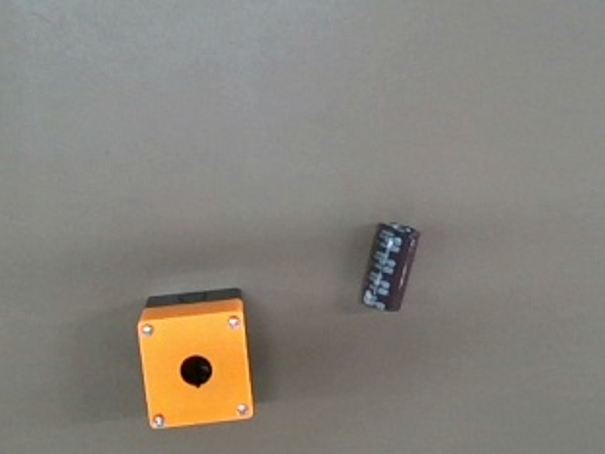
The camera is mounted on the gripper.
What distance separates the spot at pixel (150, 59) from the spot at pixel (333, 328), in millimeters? ~243 millimeters
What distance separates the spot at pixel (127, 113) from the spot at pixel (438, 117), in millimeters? ~228 millimeters
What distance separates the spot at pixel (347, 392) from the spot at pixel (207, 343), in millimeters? ~139 millimeters
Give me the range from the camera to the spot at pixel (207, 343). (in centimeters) 51.1 centimeters or so.
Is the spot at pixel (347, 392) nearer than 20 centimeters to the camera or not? no
